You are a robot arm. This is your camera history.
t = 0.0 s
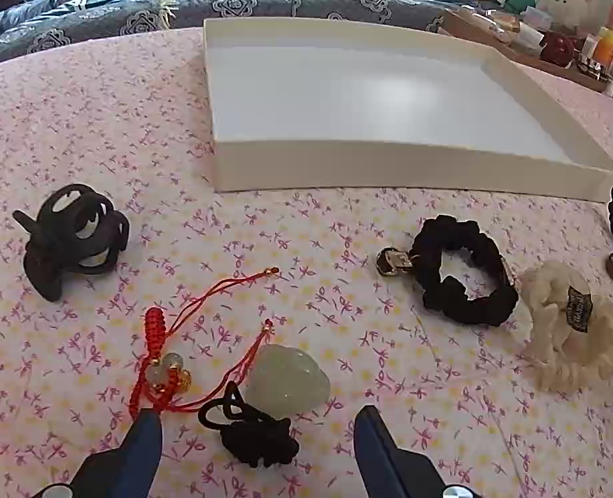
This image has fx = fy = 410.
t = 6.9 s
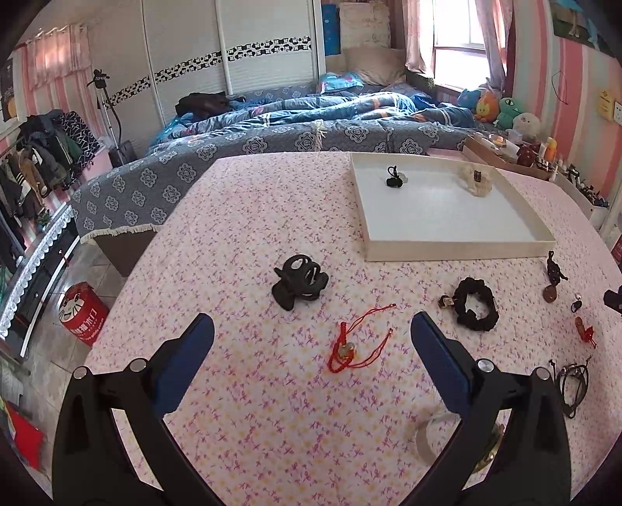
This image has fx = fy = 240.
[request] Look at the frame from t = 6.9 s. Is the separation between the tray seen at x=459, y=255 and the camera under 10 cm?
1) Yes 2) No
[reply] 2
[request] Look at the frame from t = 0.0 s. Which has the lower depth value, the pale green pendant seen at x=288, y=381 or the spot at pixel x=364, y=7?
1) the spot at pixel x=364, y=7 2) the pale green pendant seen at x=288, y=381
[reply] 2
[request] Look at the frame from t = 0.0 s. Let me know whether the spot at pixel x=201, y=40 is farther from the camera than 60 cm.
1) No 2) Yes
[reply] 1
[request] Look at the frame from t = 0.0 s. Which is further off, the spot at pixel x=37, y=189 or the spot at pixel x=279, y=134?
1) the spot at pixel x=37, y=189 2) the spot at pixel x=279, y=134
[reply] 2
